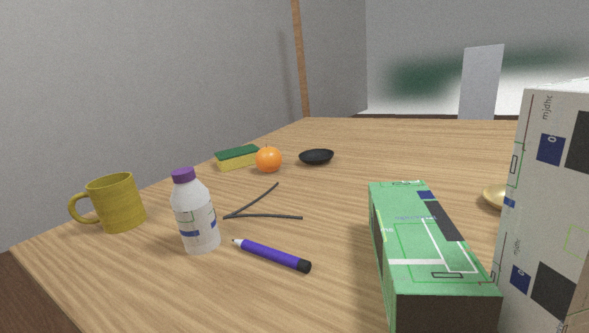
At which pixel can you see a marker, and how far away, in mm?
(275, 255), 351 mm

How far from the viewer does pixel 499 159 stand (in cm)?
57.1

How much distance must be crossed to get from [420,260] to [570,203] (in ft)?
0.352

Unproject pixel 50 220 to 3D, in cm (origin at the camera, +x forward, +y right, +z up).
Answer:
(217.1, -192.9, -43.1)

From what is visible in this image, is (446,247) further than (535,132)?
Yes

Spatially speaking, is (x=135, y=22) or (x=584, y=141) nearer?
(x=584, y=141)

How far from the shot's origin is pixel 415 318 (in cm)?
21.3

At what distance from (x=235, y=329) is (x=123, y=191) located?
31.9cm

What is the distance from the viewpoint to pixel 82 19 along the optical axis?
2092 millimetres

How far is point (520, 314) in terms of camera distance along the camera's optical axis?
0.707 ft

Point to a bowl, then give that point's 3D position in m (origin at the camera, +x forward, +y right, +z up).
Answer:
(316, 156), at (0.702, 0.056, 0.026)

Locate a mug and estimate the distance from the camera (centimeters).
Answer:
[112,203], 45.5 centimeters

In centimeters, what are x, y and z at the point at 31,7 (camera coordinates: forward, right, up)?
(189.5, -181.2, 109.4)

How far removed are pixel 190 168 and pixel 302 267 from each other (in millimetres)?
199

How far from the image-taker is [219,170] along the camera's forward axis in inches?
27.83

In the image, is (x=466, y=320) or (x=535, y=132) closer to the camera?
(x=535, y=132)

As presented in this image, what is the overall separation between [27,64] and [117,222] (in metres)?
2.297

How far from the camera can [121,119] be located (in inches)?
94.15

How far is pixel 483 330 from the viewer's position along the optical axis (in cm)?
20.8

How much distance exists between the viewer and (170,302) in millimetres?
316

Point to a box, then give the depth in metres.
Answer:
(427, 265), 0.228 metres
